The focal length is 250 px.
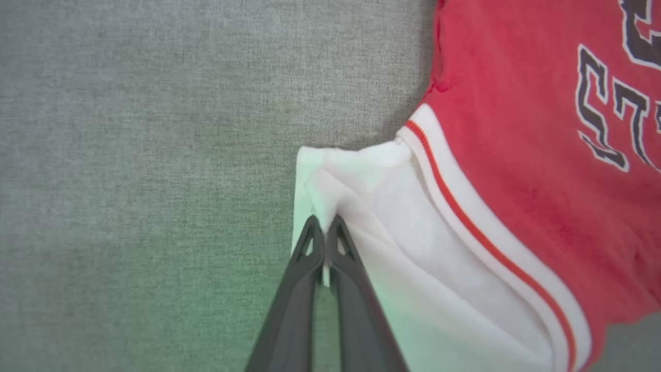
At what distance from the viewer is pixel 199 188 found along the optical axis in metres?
0.10

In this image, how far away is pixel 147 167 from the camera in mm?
101

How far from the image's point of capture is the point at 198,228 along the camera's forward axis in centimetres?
10.3

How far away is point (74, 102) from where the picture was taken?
0.10 meters

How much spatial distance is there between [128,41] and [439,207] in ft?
0.50

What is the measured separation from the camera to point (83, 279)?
0.10 meters

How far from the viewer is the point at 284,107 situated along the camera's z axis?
10.6cm

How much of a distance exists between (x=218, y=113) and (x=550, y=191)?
0.16 metres

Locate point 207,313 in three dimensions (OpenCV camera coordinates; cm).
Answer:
(-5.1, 5.6, 10.5)

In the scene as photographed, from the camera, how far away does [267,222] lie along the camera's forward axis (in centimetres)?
10.6

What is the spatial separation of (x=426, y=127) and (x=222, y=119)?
87mm

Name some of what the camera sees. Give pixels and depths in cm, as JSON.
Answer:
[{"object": "white sleeve", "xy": [392, 228], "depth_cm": 11.5}]

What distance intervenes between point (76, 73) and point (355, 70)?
0.12 meters

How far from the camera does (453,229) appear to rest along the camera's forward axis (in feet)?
0.39

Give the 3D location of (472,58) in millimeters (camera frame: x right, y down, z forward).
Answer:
(67, -56, 116)
